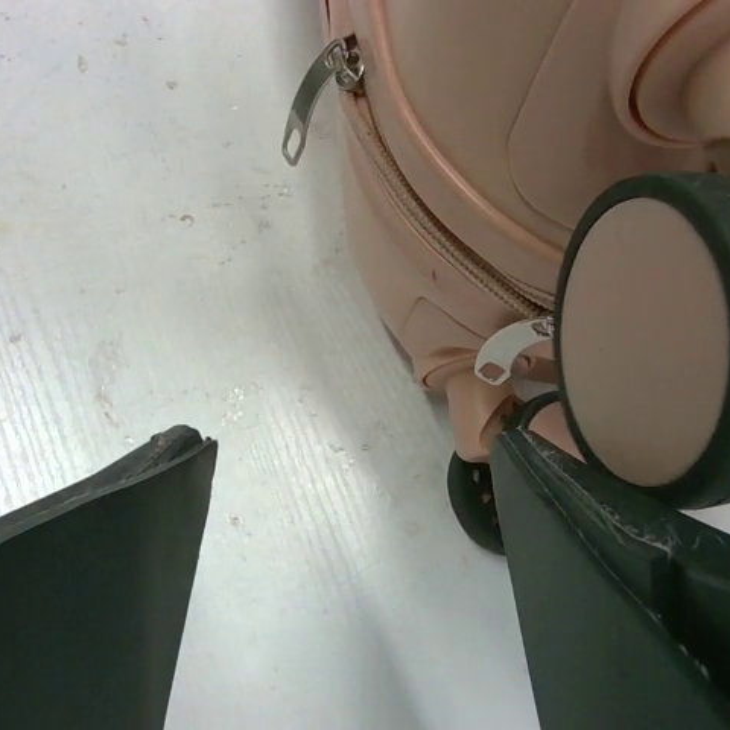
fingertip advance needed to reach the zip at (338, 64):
11 centimetres
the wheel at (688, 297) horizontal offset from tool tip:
right: 5 centimetres
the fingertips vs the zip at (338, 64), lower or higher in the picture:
lower
